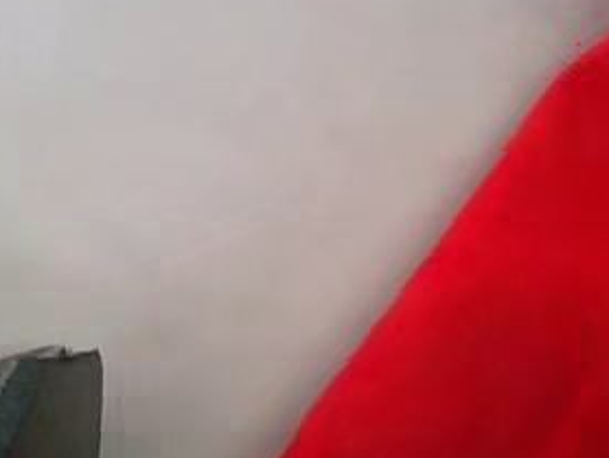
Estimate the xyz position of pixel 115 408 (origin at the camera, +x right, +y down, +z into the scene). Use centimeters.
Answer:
(-2.2, 2.1, 9.9)

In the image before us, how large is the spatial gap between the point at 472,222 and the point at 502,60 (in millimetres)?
30

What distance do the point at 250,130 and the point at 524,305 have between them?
1.78 inches

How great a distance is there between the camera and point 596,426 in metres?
0.102

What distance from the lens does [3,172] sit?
0.381 feet

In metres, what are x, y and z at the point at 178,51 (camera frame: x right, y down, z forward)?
(-0.019, -0.026, 0.131)

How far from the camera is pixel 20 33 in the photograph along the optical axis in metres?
0.129

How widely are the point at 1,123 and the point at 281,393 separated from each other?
0.180ft

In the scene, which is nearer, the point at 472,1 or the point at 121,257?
the point at 121,257

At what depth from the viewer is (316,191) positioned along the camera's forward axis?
0.119 metres

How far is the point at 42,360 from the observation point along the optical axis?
0.080 m

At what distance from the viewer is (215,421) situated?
0.099 metres

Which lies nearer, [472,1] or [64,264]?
[64,264]

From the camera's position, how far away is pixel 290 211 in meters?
0.117

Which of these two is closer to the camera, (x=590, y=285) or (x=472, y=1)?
(x=590, y=285)

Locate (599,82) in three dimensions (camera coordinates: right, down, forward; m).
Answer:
(0.044, -0.022, 0.131)

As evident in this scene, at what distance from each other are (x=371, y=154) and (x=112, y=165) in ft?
0.117

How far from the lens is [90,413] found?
0.094 metres

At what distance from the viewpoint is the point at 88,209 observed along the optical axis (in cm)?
11.5

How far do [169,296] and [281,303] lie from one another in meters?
0.014

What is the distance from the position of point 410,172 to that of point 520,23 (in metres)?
0.035
